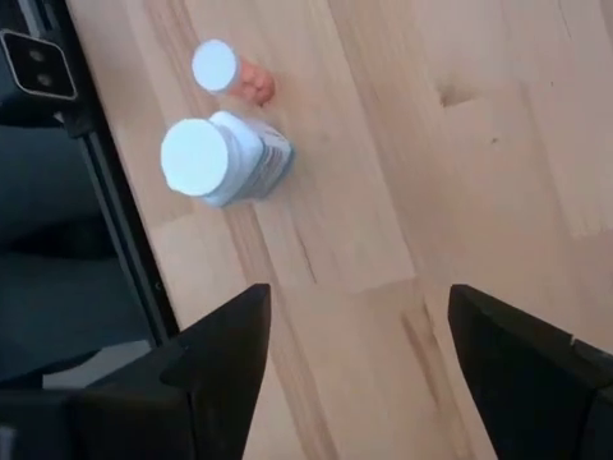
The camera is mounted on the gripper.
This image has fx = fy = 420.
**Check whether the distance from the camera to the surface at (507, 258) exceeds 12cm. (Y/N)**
Y

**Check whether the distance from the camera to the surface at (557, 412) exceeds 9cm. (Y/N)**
N

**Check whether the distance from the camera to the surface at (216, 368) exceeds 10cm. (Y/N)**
N

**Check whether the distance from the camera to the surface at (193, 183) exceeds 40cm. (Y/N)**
N

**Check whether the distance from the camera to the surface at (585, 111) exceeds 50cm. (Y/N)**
N

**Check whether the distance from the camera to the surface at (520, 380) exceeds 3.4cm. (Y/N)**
Y

